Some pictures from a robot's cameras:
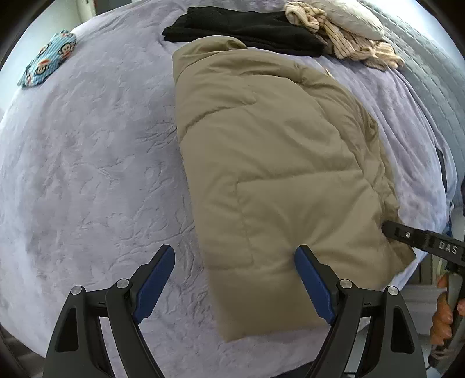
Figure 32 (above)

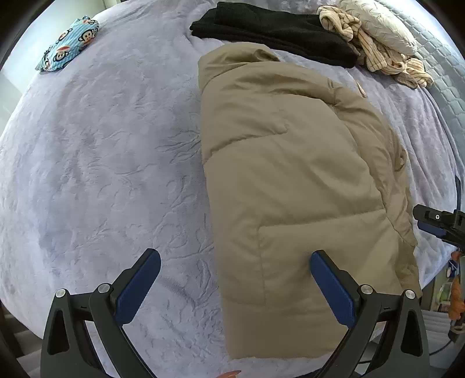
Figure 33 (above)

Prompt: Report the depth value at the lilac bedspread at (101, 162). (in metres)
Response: about 0.213 m

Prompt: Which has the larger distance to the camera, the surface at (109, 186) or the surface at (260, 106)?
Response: the surface at (109, 186)

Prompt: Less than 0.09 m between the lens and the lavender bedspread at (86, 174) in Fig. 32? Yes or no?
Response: no

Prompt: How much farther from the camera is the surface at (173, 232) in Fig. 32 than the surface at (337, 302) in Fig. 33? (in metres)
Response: 0.128 m

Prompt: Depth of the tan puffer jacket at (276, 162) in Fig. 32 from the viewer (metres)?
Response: about 0.127 m

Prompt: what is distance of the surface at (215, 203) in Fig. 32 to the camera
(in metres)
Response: about 0.125 m

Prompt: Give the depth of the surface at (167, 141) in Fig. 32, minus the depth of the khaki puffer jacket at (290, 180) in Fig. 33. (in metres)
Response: 0.098 m

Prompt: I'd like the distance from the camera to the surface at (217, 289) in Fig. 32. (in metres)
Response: about 0.119 m

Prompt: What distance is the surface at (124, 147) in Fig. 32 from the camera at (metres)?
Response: about 0.214 m

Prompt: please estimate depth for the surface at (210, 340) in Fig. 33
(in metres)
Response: about 0.168 m

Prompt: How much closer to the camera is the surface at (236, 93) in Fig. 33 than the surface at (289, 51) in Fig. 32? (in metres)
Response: 0.224 m

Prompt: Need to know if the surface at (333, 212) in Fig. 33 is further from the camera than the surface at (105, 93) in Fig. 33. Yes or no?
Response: no

